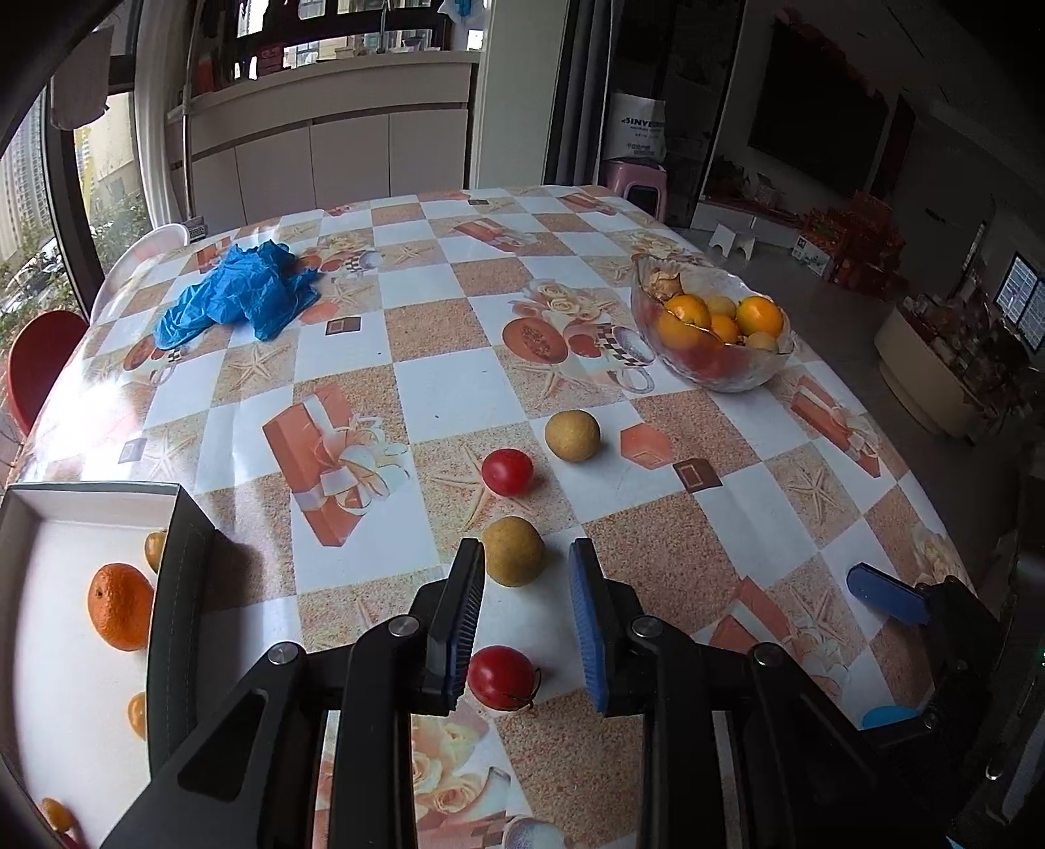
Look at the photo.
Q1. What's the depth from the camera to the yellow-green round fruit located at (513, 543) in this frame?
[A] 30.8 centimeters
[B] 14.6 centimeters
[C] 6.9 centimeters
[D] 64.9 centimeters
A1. B

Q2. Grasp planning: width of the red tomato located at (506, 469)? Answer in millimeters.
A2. 22 millimeters.

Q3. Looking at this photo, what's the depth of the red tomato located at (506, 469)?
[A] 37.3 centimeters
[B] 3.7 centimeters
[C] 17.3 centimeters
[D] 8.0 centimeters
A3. C

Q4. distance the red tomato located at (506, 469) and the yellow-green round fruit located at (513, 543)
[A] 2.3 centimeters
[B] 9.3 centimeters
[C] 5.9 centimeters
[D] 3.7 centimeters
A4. D

